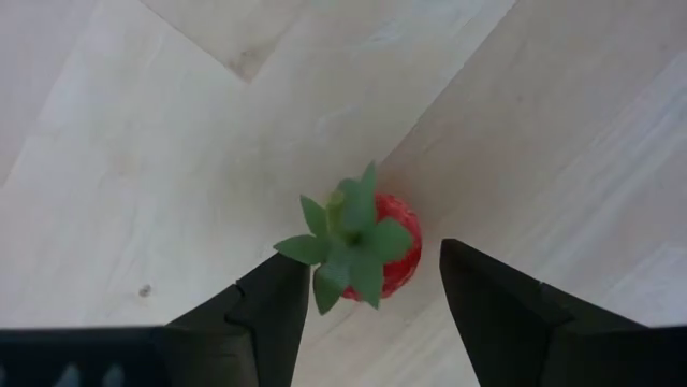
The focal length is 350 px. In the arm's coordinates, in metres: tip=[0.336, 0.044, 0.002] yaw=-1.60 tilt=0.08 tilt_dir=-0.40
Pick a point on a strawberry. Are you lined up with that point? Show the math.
Strawberry: at (370, 245)
Where the gripper would land: (378, 257)
Offset right in the image ≈ -0.003 m
Offset up in the image ≈ 0.008 m
Image right, in the arm's axes = (cos(yaw), sin(yaw)) = (cos(-1.60), sin(-1.60)) = (-0.029, -1.000)
Image up, in the arm's axes = (-sin(yaw), cos(yaw)) = (1.000, -0.029)
Move = offset right · image right + offset up · image up = -0.003 · (-0.029, -1.000) + 0.008 · (1.000, -0.029) = (0.008, 0.003) m
New position = tip + move = (0.336, 0.044) + (0.008, 0.003) = (0.344, 0.047) m
Distance to move = √(0.008² + 0.003²) = 0.009 m
Lined up (within 0.02 m)? 0.009 < 0.02, so yes
